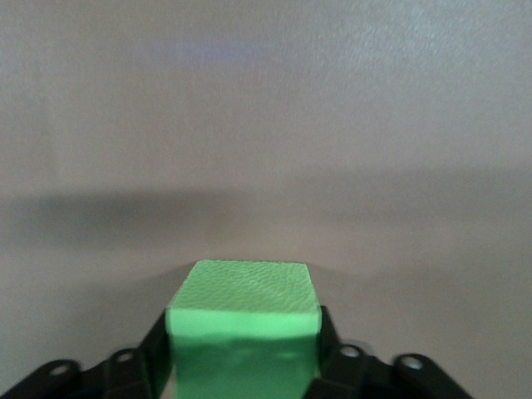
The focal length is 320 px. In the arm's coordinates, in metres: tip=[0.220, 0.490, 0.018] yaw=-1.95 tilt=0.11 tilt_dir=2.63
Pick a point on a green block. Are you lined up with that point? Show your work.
Green block: pixel (243, 325)
Where the gripper would land: (246, 317)
Error right in the image ≈ 0.002 m
Error up in the image ≈ 0.019 m (measured in the arm's xy plane; from this camera angle, the point appears below the landing spot)
Image right, in the arm's axes = (cos(yaw), sin(yaw)) = (cos(-1.95), sin(-1.95)) = (-0.370, -0.929)
Image up, in the arm's axes = (-sin(yaw), cos(yaw)) = (0.929, -0.370)
Move = error right * image right + error up * image up = 0.002 * (-0.370, -0.929) + 0.019 * (0.929, -0.370) = (0.017, -0.009) m
Target = tip + move = (0.220, 0.490) + (0.017, -0.009) = (0.237, 0.481) m
Length of the move = sqrt(0.017^2 + (-0.009)^2) = 0.019 m
Lined up (within 0.02 m)? 0.019 < 0.02, so yes
